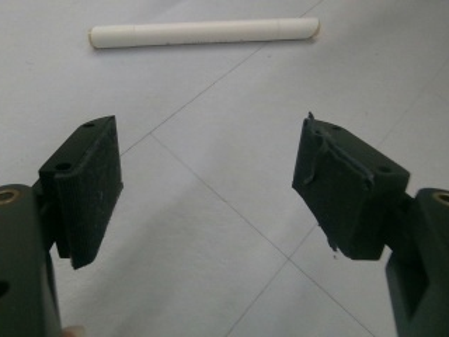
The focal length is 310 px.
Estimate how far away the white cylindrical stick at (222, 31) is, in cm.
19.5
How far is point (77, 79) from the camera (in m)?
0.179
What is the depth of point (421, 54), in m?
0.199
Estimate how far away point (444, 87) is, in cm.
18.6
